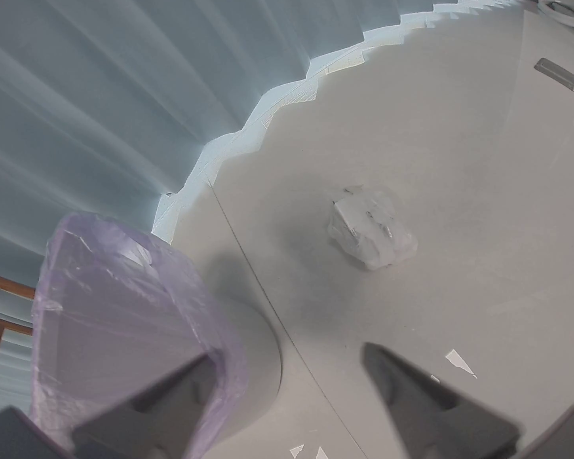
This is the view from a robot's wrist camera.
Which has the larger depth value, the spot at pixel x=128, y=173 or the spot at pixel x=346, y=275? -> the spot at pixel x=128, y=173
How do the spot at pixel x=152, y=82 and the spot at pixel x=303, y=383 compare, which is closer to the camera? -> the spot at pixel x=303, y=383
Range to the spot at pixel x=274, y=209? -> approx. 13.7in
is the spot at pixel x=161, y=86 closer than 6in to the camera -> no
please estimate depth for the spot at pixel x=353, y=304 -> approx. 8.6in
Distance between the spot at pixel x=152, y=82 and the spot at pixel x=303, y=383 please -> approx. 24.4in
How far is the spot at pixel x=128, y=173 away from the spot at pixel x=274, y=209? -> approx. 15.8in
